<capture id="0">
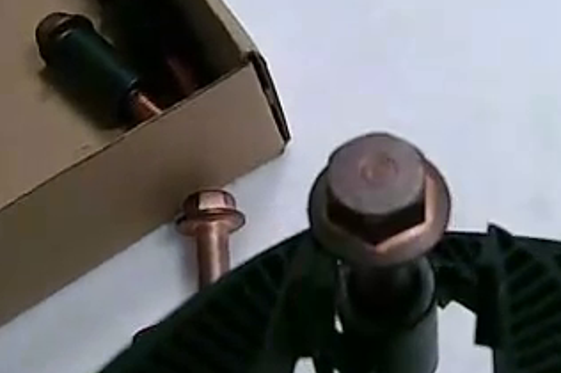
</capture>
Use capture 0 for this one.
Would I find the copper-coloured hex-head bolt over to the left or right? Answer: Right
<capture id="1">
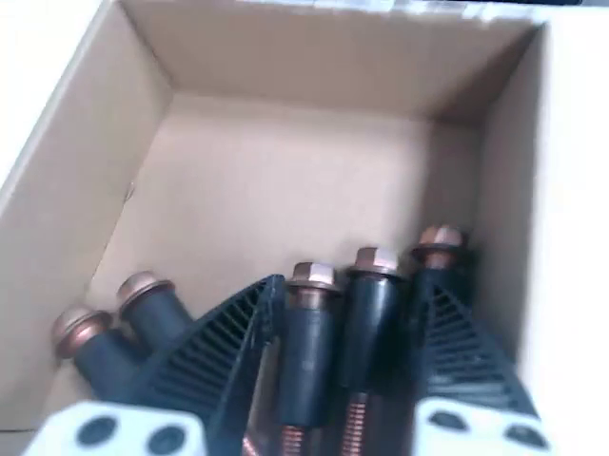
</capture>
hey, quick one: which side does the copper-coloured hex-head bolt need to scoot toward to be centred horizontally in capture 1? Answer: Right
